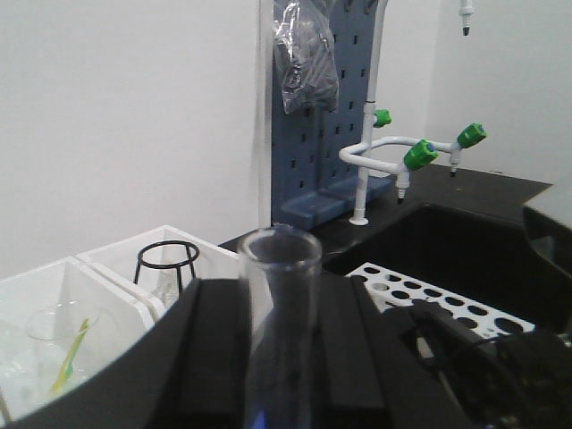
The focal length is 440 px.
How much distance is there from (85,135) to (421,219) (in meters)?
0.85

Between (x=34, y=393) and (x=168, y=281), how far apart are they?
189mm

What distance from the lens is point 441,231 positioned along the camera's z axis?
1.17m

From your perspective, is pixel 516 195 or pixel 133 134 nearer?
pixel 133 134

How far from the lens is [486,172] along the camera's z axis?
1501mm

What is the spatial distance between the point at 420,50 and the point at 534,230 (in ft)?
4.41

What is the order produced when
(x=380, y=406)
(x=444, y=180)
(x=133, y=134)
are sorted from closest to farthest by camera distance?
1. (x=380, y=406)
2. (x=133, y=134)
3. (x=444, y=180)

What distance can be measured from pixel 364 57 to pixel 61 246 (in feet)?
2.75

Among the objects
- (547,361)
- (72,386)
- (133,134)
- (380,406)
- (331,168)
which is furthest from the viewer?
(331,168)

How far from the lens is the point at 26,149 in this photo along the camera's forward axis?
0.60m

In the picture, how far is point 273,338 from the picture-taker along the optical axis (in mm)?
97

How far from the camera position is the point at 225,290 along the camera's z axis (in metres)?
0.11

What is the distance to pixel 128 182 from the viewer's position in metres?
0.73

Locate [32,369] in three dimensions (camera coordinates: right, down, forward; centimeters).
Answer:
(-28.9, 20.1, 51.3)

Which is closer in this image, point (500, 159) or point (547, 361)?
point (547, 361)

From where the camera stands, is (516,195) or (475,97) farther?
(475,97)

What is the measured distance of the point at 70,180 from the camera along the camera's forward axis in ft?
2.14

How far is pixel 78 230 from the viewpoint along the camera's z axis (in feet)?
2.23

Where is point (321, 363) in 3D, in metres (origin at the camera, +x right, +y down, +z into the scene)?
(0.008, 0.033, 0.087)

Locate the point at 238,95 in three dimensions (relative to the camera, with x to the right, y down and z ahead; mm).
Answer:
(-85, -200, 873)

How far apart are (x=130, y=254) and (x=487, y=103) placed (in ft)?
4.11

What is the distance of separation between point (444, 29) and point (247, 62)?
0.91 metres

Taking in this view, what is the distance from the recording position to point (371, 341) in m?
0.09
